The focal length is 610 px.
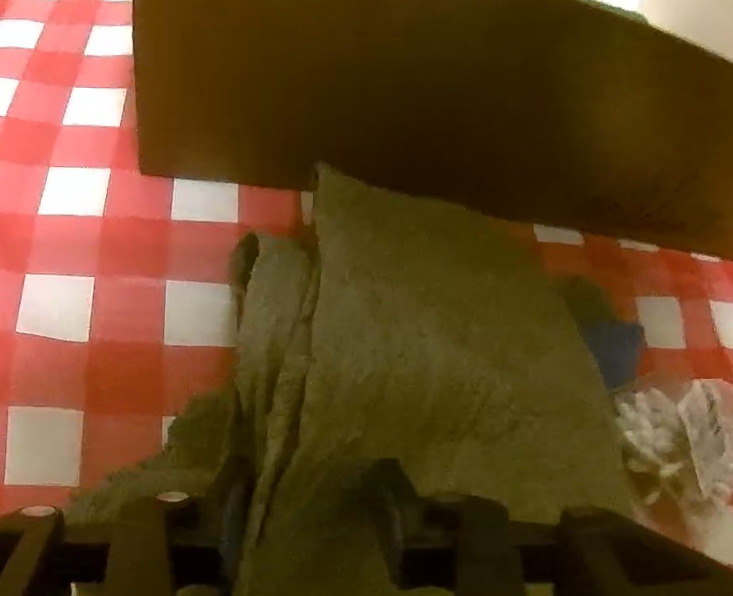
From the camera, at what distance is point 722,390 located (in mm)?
233

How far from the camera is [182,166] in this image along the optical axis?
0.242 meters

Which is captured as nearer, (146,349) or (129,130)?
(146,349)

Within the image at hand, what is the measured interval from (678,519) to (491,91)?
18.7 cm

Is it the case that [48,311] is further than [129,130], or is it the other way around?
[129,130]

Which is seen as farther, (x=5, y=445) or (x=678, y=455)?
(x=678, y=455)

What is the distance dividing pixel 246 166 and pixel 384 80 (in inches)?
2.79

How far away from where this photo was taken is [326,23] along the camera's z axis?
0.613 ft

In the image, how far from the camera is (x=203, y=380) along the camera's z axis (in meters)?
0.209

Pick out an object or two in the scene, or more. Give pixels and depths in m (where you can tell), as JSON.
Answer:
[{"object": "olive-green terry towel", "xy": [420, 358]}, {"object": "red-and-white checked table", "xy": [9, 210], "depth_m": 0.219}, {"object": "brown cardboard box", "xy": [420, 71], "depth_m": 0.206}]

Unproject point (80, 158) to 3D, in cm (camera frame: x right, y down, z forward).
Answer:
(-12.3, -6.2, 24.1)

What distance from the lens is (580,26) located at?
0.187 metres

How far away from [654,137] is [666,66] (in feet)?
0.131

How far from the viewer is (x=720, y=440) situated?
21.9 cm

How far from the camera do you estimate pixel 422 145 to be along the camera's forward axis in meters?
0.240

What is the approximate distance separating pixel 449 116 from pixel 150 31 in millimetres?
113

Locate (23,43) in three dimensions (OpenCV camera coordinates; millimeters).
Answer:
(-179, -138, 268)

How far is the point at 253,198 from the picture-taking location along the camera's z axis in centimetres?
25.3
